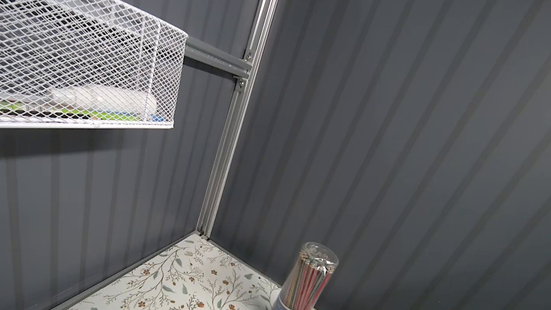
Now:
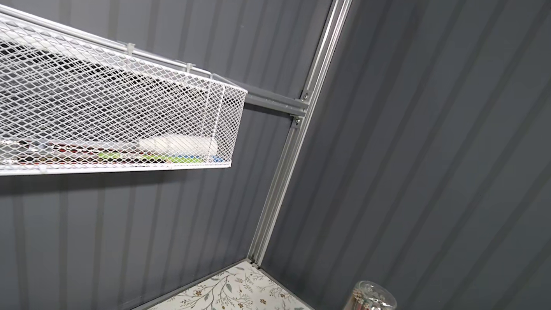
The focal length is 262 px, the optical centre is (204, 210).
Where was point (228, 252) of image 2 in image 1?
[177, 226]
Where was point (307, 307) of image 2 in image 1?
[256, 273]
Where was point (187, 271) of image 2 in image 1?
[133, 249]
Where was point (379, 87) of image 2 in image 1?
[319, 48]
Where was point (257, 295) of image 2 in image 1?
[207, 266]
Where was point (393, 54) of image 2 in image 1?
[333, 13]
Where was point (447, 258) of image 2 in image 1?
[376, 215]
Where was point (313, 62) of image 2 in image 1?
[255, 20]
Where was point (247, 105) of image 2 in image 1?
[188, 59]
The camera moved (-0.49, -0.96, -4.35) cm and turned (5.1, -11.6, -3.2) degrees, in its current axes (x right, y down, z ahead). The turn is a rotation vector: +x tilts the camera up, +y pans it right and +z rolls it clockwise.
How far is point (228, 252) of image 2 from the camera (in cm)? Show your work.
In image 1: (177, 226)
Lens distortion: small
Corrected for the turn = (177, 226) rotated by (-5.1, 11.6, 3.2) degrees = (229, 250)
Disparity in y = 250 − 252 = -2 px, too small to triangulate
Depth by eye ≈ 78.7 cm
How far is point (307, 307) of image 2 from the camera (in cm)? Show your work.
In image 1: (256, 273)
Lens distortion: small, but non-square pixels can throw off triangulation
Depth by eye ≈ 70.4 cm
